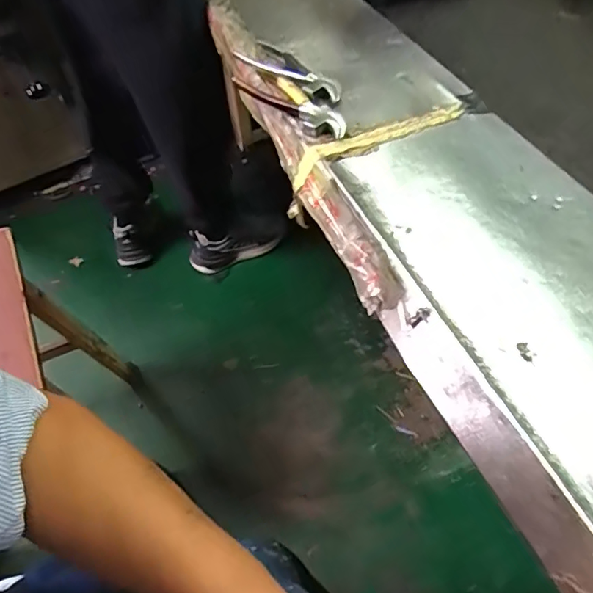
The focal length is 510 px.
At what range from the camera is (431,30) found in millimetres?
759

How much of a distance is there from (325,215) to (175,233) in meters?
0.78

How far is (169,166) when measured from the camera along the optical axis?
61.08 inches

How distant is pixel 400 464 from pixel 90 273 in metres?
0.91

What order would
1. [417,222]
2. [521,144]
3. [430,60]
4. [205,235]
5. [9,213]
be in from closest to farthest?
[417,222] < [521,144] < [430,60] < [205,235] < [9,213]

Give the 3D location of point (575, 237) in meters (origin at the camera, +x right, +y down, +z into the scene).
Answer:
(0.257, -0.054, 0.465)

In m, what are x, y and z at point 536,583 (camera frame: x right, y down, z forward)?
(0.408, 0.489, 0.861)

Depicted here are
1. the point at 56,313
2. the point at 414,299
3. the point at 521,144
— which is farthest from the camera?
the point at 56,313

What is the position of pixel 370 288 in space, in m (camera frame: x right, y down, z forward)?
(0.069, -0.008, 0.471)

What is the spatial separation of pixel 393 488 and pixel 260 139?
3.267ft

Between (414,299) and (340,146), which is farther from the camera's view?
(340,146)

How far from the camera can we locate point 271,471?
983mm

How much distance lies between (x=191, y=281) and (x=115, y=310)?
20.8 centimetres

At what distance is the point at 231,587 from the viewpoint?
29.9 centimetres

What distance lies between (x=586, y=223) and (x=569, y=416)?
0.668ft

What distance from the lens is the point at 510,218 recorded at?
0.49 m

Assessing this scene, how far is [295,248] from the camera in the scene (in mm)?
1344

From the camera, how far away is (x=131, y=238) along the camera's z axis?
51.38 inches

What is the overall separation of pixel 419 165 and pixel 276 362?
0.69 meters

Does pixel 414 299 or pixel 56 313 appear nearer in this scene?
pixel 414 299

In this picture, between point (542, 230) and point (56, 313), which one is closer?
point (542, 230)

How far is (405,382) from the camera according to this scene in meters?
1.11

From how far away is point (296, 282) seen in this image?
54.18 inches
